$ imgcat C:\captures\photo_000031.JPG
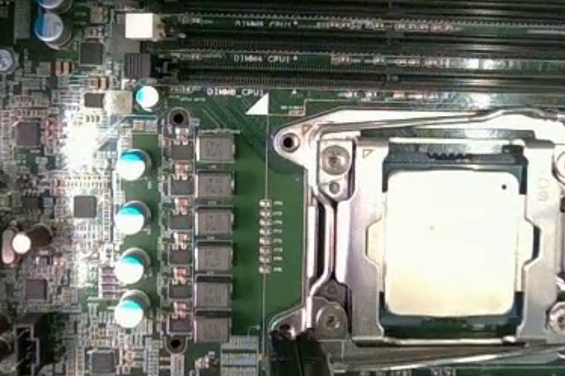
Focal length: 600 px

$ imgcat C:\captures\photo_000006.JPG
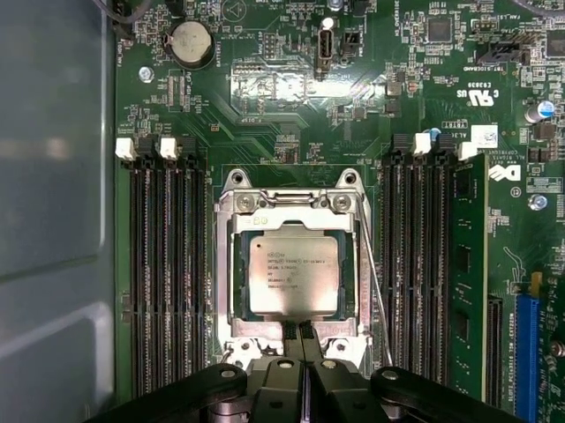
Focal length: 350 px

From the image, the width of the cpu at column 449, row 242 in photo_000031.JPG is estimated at four centimetres.
